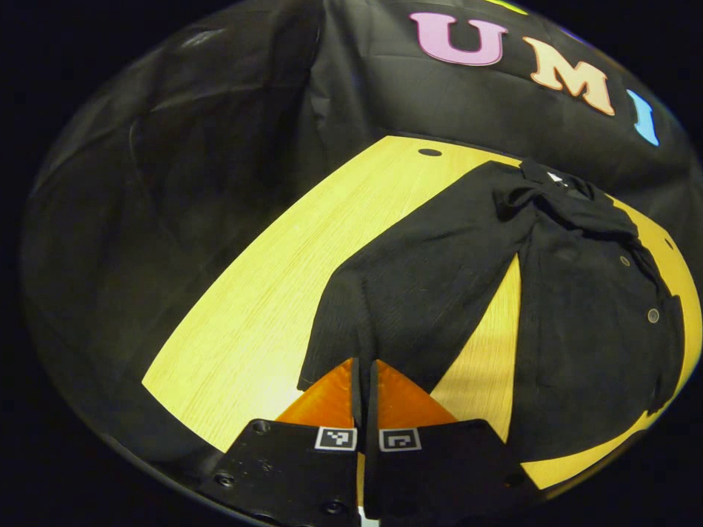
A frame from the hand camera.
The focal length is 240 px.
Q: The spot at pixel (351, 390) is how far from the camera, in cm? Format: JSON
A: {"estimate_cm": 9.5}
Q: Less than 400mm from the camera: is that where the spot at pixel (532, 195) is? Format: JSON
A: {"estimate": true}
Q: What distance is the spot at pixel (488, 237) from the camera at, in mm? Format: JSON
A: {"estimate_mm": 213}
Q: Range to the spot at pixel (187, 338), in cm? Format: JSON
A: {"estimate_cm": 15.8}
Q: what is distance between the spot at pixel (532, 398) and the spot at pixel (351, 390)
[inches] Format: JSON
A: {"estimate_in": 5.0}
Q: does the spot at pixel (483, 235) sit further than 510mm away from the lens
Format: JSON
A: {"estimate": false}
